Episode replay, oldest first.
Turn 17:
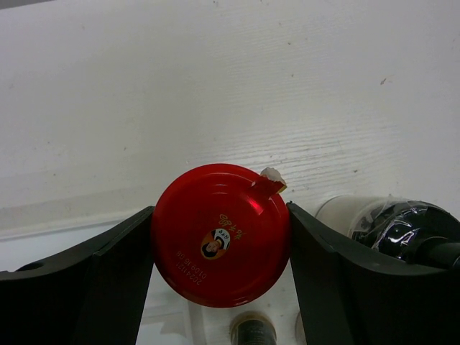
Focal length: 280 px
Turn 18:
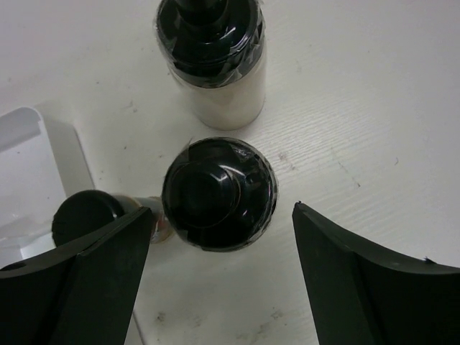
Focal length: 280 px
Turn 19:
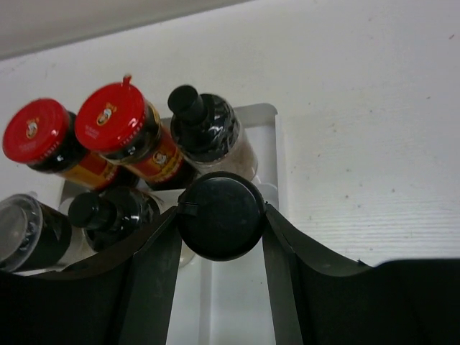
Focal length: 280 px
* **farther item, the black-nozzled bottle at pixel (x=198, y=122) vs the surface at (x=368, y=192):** the surface at (x=368, y=192)
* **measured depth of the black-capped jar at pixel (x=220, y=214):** 13.3 cm
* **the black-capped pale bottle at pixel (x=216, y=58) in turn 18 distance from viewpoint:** 14.6 cm
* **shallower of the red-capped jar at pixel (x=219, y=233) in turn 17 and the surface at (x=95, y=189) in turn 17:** the red-capped jar at pixel (x=219, y=233) in turn 17
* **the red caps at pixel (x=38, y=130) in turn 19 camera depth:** 25.0 cm
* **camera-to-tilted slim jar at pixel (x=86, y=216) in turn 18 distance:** 14.6 cm
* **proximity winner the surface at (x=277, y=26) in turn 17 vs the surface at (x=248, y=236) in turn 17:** the surface at (x=248, y=236) in turn 17
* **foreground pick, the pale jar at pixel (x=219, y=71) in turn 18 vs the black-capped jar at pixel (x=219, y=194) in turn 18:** the black-capped jar
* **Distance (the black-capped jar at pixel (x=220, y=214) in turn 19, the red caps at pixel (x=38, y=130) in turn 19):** 21.2 cm
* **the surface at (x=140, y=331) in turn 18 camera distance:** 23.8 cm
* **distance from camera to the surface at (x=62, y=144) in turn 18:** 23.5 cm
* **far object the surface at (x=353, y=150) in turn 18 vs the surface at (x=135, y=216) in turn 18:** the surface at (x=353, y=150) in turn 18
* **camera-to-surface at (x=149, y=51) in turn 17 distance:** 27.6 cm
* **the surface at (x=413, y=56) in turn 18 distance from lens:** 24.6 cm
